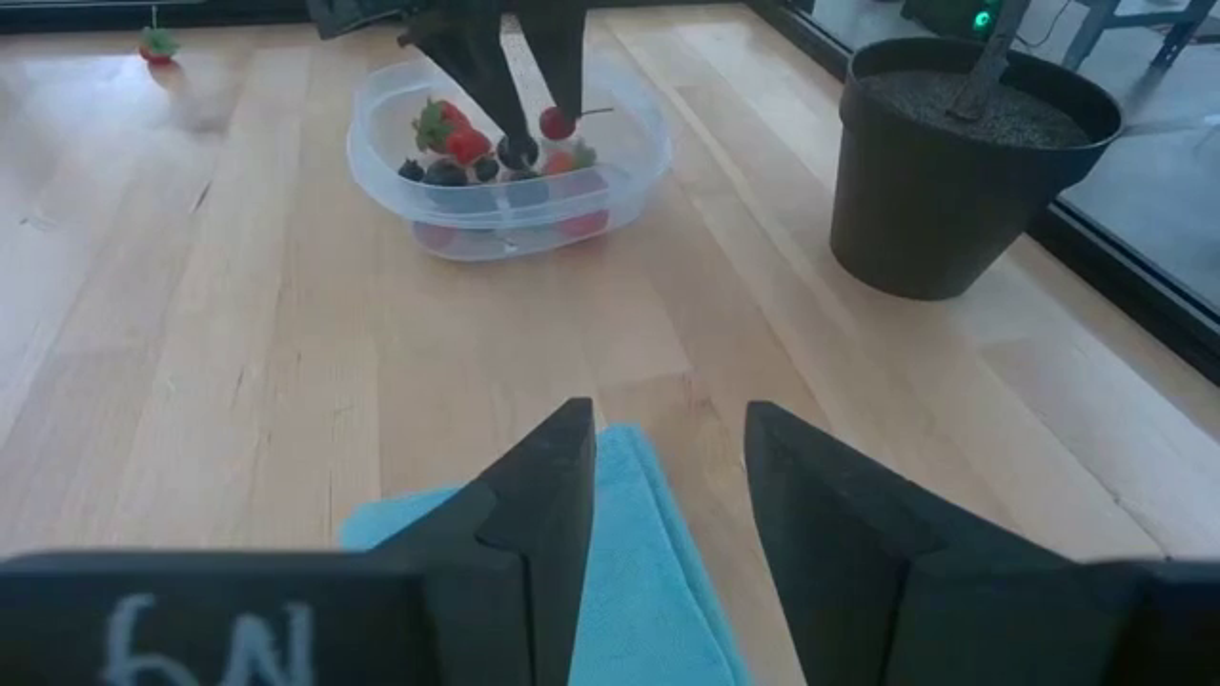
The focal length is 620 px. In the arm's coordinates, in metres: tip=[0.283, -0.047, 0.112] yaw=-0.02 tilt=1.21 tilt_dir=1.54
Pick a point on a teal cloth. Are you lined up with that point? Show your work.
Teal cloth: pixel (654, 637)
Going straight down, the gripper lands at: (637, 667)
Error right in the picture ≈ 0.005 m
Error up in the picture ≈ 0.008 m
Picture right, in the arm's axes = (cos(yaw), sin(yaw)) = (cos(-0.02), sin(-0.02)) = (1.000, -0.020)
Picture up, in the arm's axes = (-sin(yaw), cos(yaw)) = (0.020, 1.000)
Move = error right * picture right + error up * picture up = 0.005 * (1.000, -0.020) + 0.008 * (0.020, 1.000) = (0.005, 0.008) m
New position = tip + move = (0.283, -0.047) + (0.005, 0.008) = (0.288, -0.039) m
Distance to move = sqrt(0.005^2 + 0.008^2) = 0.009 m
Lined up (within 0.02 m)? 0.009 < 0.02, so yes
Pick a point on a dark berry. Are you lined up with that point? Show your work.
Dark berry: pixel (515, 151)
Going straight down, the gripper lands at: (637, 667)
Error right in the picture ≈ -0.064 m
Error up in the picture ≈ 0.272 m
Picture right, in the arm's axes = (cos(yaw), sin(yaw)) = (cos(-0.02), sin(-0.02)) = (1.000, -0.020)
Picture up, in the arm's axes = (-sin(yaw), cos(yaw)) = (0.020, 1.000)
Move = error right * picture right + error up * picture up = -0.064 * (1.000, -0.020) + 0.272 * (0.020, 1.000) = (-0.059, 0.273) m
New position = tip + move = (0.283, -0.047) + (-0.059, 0.273) = (0.224, 0.226) m
Distance to move = sqrt((-0.059)^2 + 0.273^2) = 0.279 m
Lined up (within 0.02 m)? 0.279 >= 0.02, so no
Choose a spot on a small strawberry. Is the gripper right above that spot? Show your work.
Small strawberry: pixel (443, 117)
Going straight down, the gripper lands at: (637, 667)
Error right in the picture ≈ -0.112 m
Error up in the picture ≈ 0.304 m
Picture right, in the arm's axes = (cos(yaw), sin(yaw)) = (cos(-0.02), sin(-0.02)) = (1.000, -0.020)
Picture up, in the arm's axes = (-sin(yaw), cos(yaw)) = (0.020, 1.000)
Move = error right * picture right + error up * picture up = -0.112 * (1.000, -0.020) + 0.304 * (0.020, 1.000) = (-0.106, 0.306) m
New position = tip + move = (0.283, -0.047) + (-0.106, 0.306) = (0.177, 0.259) m
Distance to move = sqrt((-0.106)^2 + 0.306^2) = 0.324 m
Lined up (within 0.02 m)? 0.324 >= 0.02, so no
